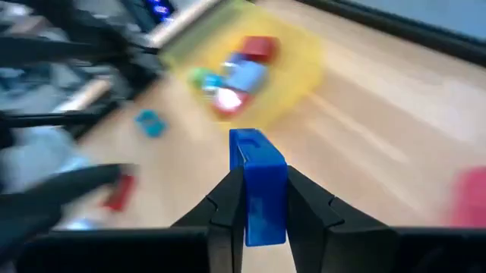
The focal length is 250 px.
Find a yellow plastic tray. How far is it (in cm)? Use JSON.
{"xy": [201, 49], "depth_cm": 52.1}
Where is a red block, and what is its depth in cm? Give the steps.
Position in the image: (259, 49)
Edge pixels: (240, 49), (277, 49)
Span in pixels = 277 - 240 = 37 px
Real span ~ 6.7 cm
Depth = focal length * real span / span in pixels = 250 * 6.7 / 37 = 45.3 cm
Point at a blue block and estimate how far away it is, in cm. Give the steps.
Position in the image: (245, 80)
Edge pixels: (233, 72), (263, 81)
Span in pixels = sqrt((263 - 233)**2 + (81 - 72)**2) = 31 px
Real span ~ 5.3 cm
Depth = focal length * real span / span in pixels = 250 * 5.3 / 31 = 42.7 cm
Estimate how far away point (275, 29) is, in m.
0.429
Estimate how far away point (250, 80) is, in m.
0.397
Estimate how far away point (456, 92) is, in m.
0.292
